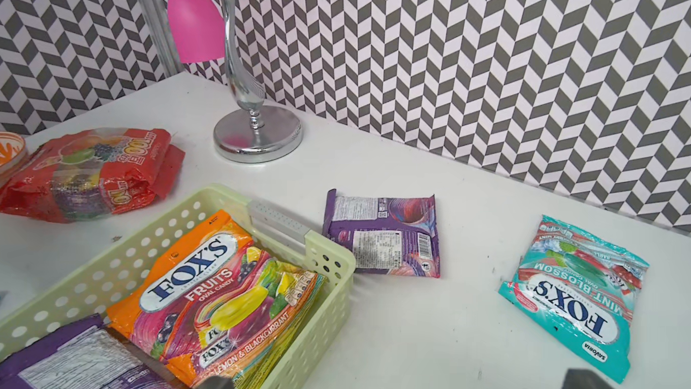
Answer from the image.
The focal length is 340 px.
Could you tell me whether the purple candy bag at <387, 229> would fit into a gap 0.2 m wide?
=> yes
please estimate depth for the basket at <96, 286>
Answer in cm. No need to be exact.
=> 34 cm
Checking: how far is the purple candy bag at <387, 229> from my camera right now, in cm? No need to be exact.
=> 44 cm
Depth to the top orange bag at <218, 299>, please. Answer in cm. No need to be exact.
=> 34 cm
